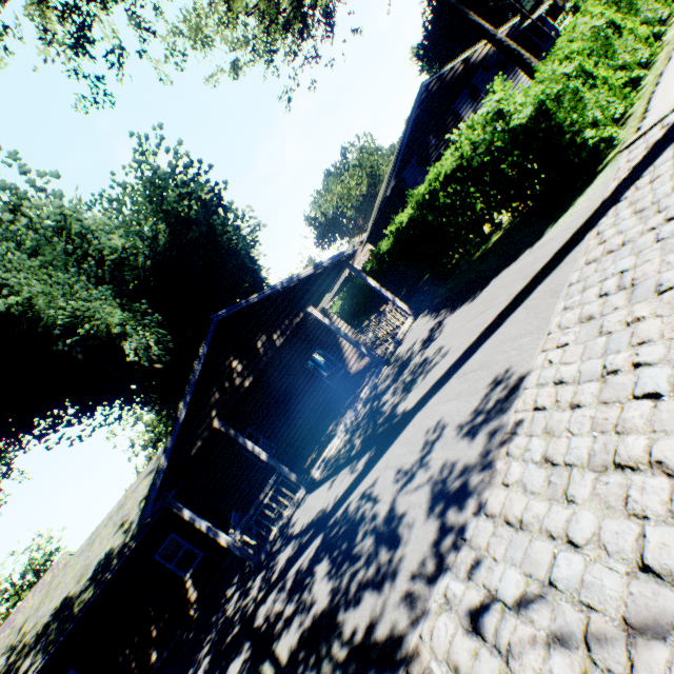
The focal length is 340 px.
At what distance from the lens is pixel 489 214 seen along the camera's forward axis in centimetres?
962

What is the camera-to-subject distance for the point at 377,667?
12.5 feet

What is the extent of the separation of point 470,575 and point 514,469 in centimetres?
124

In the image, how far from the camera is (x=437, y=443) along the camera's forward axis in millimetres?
5832

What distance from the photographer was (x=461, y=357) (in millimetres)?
7277

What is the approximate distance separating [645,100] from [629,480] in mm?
9083

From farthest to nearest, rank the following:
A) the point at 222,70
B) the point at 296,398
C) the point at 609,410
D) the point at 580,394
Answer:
the point at 222,70 → the point at 296,398 → the point at 580,394 → the point at 609,410

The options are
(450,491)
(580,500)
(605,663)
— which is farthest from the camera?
(450,491)

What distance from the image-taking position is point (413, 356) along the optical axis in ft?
34.2

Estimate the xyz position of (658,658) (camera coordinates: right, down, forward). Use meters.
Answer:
(1.90, 1.90, 1.99)

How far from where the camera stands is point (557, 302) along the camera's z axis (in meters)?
5.42

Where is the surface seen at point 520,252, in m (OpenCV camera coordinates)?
(4.52, -2.09, 8.29)

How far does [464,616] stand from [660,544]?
187 cm

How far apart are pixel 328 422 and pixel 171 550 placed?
636 inches

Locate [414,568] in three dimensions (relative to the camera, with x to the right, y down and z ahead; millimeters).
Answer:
(997, 2977, 4340)

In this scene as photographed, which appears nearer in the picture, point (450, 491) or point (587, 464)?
point (587, 464)

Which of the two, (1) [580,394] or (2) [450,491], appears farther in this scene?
(2) [450,491]

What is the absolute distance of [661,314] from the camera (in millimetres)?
3500

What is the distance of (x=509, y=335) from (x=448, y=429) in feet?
6.70

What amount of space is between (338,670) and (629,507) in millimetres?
4094

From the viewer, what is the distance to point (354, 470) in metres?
8.47

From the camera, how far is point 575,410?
145 inches

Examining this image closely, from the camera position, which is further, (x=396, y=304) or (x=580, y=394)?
(x=396, y=304)
